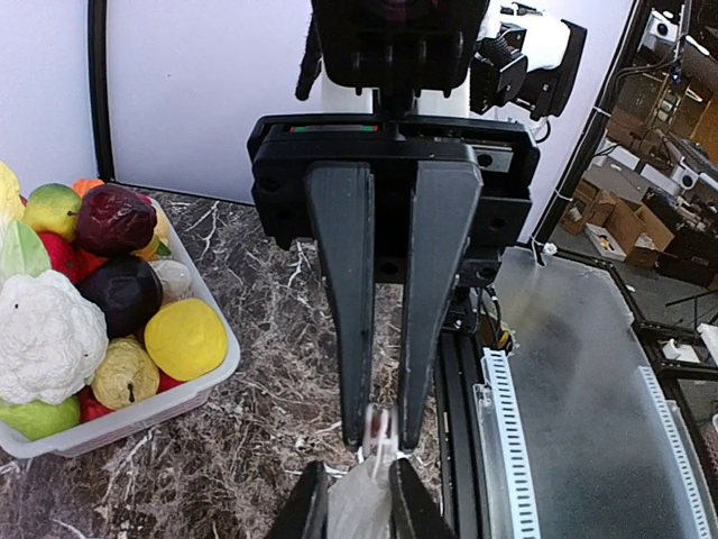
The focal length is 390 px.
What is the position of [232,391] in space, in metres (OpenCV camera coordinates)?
(-0.140, 0.144, 0.433)

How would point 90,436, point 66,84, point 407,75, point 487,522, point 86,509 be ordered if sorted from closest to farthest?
point 407,75 → point 90,436 → point 86,509 → point 487,522 → point 66,84

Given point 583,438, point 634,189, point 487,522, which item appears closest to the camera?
point 487,522

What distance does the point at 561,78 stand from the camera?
0.356m

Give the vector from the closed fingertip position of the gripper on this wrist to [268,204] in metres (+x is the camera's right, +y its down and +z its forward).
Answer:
(-0.031, -0.078, 0.043)

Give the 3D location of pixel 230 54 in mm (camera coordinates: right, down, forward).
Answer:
(-221, -401, 614)

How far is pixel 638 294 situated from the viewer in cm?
227.9

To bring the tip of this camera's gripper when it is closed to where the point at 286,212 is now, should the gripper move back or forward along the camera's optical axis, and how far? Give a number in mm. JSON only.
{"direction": "forward", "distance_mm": 49}

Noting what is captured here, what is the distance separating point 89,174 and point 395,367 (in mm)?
766

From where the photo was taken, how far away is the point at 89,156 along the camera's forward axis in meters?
0.697

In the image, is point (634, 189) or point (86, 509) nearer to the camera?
point (86, 509)

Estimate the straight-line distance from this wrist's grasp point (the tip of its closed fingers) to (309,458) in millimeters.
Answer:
338

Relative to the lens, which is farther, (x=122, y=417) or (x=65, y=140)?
(x=65, y=140)

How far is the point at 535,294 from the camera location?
70.1 cm

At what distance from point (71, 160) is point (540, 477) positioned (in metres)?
0.990

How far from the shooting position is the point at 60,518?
25.8 centimetres

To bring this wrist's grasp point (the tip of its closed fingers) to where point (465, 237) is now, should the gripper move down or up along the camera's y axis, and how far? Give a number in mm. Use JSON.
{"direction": "up", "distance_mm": 63}

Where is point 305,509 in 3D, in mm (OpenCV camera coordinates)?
(-9, 49, 68)

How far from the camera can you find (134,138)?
2.400ft

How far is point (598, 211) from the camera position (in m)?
2.802

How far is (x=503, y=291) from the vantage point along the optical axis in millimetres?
684

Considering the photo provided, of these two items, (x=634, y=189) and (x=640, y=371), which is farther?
(x=634, y=189)

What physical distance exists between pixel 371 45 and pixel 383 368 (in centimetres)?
46.5

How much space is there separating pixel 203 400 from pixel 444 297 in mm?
378

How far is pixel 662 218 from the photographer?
2.664 m

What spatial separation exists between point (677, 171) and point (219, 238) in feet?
2.940

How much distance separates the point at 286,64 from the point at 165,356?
1.812 feet
